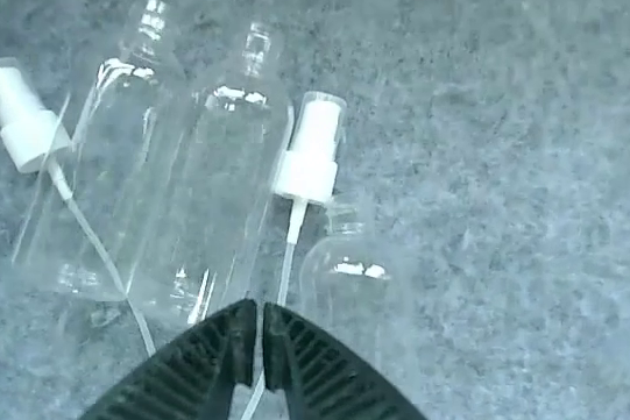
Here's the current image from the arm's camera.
From the image, the width of the small bottle at [86, 222] is estimated at 4.4 cm.
The span of the small bottle at [86, 222] along its longest direction is 12.8 cm.
The camera is separated from the small bottle at [86, 222] by 22.1 cm.
